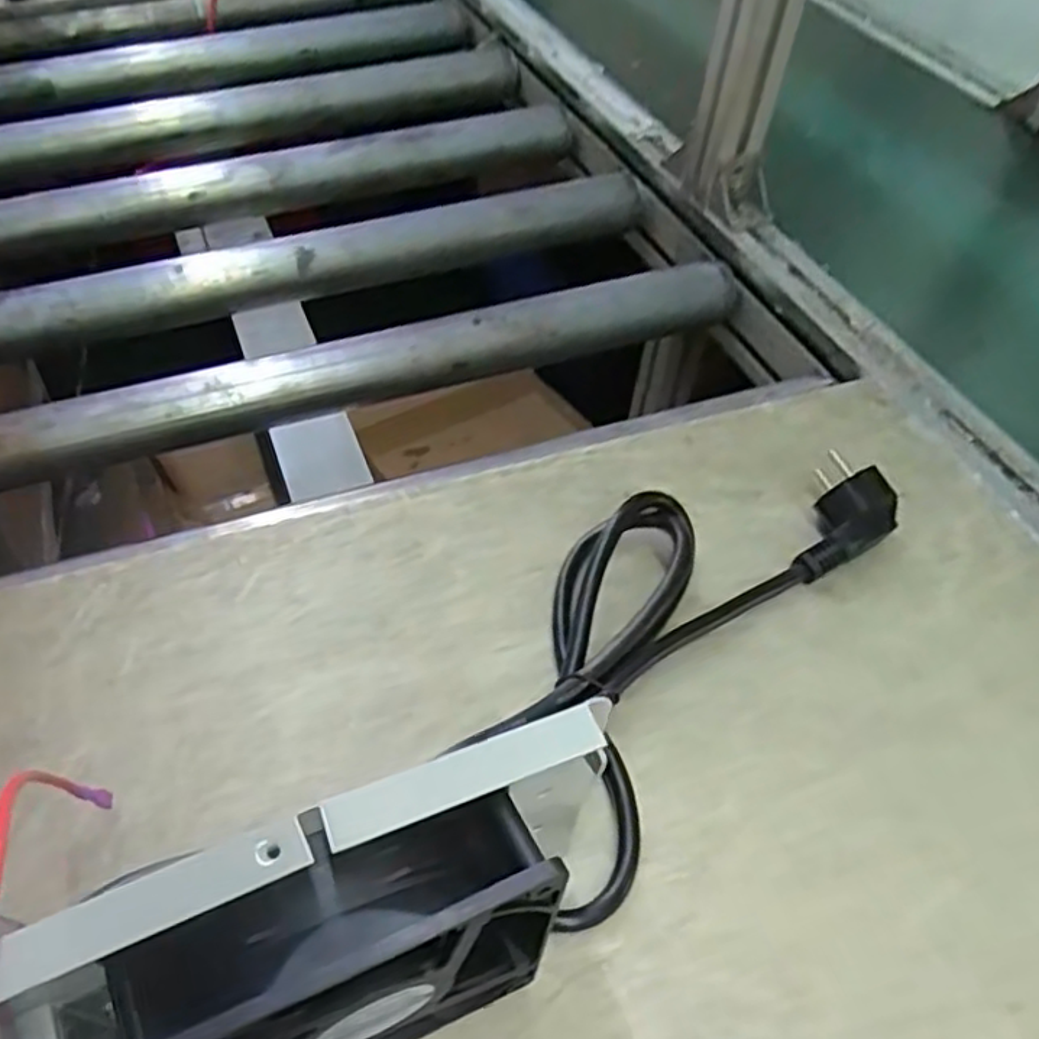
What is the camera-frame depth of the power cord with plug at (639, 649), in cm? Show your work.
Opposite edges: (884, 476), (554, 929)
Actual size across the line of sight ≈ 27.5 cm
Size in pixels = √((884 - 554)² + (929 - 476)²) = 560 px
Focal length ≈ 830 px
Distance = focal length · actual size / size in pixels = 830 · 27.5 / 560 = 40.8 cm
